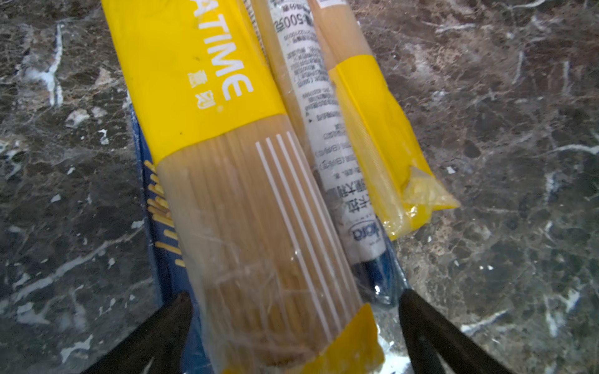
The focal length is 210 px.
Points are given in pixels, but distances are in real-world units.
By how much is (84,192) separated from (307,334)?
17.9cm

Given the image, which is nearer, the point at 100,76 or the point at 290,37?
the point at 290,37

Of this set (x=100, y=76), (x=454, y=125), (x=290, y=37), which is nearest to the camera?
(x=290, y=37)

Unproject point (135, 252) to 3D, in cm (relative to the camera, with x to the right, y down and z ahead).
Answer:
(-11.1, 4.7, 14.8)

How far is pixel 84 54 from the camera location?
0.174 m

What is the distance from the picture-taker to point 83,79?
0.555ft

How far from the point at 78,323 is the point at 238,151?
155 mm

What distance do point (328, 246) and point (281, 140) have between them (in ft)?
0.178

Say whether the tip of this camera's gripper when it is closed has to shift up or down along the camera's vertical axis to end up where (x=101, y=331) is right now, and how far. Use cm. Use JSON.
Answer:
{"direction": "down", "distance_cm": 4.1}

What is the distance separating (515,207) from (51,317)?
35.9cm

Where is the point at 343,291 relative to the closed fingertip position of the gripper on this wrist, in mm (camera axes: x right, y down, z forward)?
(23, -4, 1)

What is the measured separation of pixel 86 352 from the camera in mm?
134

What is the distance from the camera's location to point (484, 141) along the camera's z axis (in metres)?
0.195

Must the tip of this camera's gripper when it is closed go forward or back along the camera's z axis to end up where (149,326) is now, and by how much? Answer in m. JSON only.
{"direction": "back", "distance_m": 0.023}

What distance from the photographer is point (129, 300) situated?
142mm

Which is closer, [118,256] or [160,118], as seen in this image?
[160,118]

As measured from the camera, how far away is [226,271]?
92 mm

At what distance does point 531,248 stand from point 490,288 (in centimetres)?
5.3

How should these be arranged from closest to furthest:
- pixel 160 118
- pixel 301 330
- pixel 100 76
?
1. pixel 301 330
2. pixel 160 118
3. pixel 100 76

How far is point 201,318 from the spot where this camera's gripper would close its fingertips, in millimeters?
42

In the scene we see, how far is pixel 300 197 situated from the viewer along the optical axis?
103mm

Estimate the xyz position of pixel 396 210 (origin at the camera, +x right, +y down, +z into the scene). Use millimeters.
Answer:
(68, 18, 139)

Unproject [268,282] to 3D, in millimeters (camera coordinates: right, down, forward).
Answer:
(-11, 41, 91)

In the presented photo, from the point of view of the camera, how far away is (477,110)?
0.201m

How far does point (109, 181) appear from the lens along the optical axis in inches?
6.13

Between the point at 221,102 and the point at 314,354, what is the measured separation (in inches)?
4.53

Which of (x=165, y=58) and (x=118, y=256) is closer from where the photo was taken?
(x=165, y=58)
